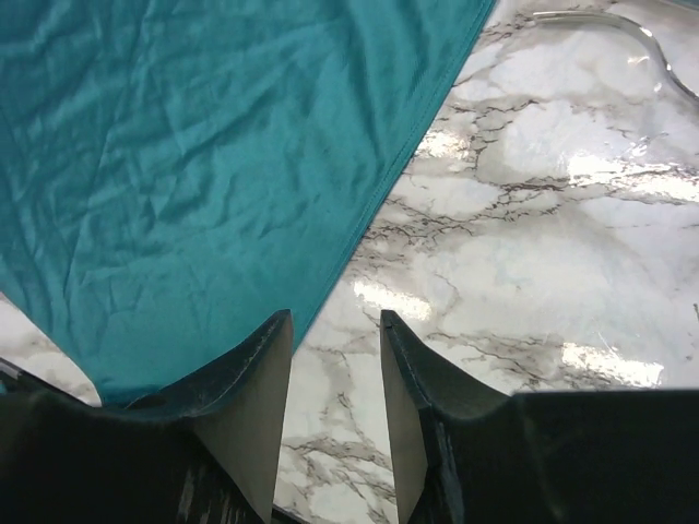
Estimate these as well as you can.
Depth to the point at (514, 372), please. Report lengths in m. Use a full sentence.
Measured from the camera, the point at (514, 372) is 0.276 metres away.

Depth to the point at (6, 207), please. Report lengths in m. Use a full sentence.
Measured from the camera, the point at (6, 207) is 0.454 metres away.

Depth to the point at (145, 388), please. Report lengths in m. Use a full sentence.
Measured from the camera, the point at (145, 388) is 0.413 metres away.

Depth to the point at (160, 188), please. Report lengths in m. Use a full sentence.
Measured from the camera, the point at (160, 188) is 0.367 metres away.

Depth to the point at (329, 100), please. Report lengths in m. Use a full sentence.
Measured from the camera, the point at (329, 100) is 0.296 metres away.

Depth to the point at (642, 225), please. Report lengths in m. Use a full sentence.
Measured from the camera, the point at (642, 225) is 0.237 metres away.

